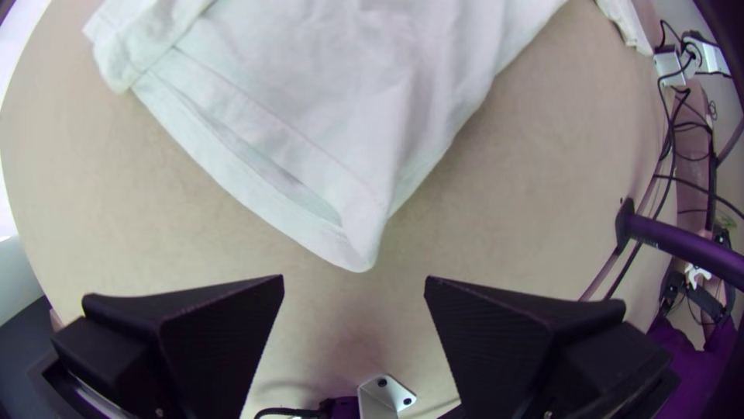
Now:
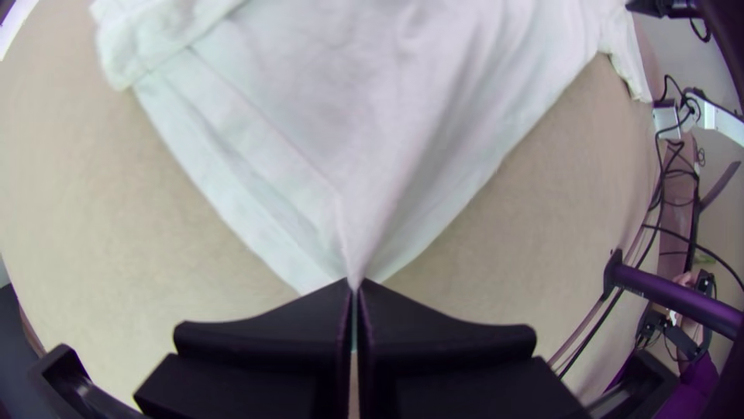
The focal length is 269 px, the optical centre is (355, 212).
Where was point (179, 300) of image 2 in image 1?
[189, 264]
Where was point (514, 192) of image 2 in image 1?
[496, 133]
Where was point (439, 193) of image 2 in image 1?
[413, 138]
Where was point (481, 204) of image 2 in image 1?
[460, 146]
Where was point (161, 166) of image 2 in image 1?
[163, 148]
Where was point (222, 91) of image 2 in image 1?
[206, 76]
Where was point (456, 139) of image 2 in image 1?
[425, 85]
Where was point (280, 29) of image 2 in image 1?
[248, 15]
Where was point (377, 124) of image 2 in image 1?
[343, 81]
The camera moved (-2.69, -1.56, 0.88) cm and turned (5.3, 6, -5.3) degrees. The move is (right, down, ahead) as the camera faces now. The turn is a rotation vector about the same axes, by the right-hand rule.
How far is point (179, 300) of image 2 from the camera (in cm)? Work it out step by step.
Same point in image 1: (189, 264)
Lens distortion: too large to triangulate
Estimated depth ≈ 13.1 cm
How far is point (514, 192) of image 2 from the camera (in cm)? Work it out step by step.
Same point in image 1: (496, 133)
Lens distortion: too large to triangulate
Estimated depth ≈ 15.8 cm
